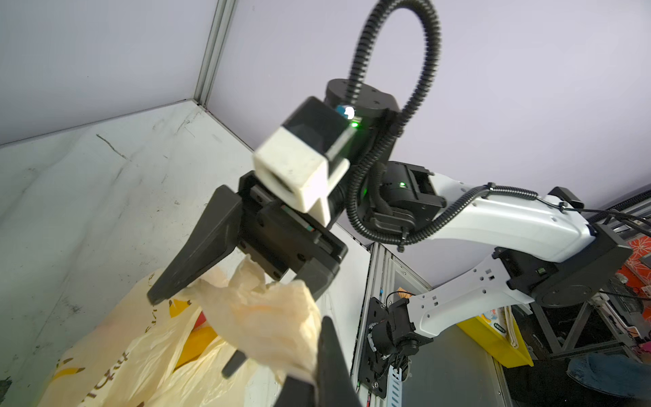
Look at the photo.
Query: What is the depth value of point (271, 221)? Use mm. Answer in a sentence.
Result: Looking through the camera, point (271, 221) is about 169 mm away.
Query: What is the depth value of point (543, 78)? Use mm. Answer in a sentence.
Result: Looking through the camera, point (543, 78) is about 473 mm away.
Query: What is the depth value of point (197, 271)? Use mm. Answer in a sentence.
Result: Looking through the camera, point (197, 271) is about 151 mm away.
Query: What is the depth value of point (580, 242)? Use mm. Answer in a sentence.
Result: Looking through the camera, point (580, 242) is about 263 mm away.
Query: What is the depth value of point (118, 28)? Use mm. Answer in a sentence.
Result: Looking through the camera, point (118, 28) is about 416 mm away.
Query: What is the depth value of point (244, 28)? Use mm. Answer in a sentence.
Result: Looking through the camera, point (244, 28) is about 596 mm away.
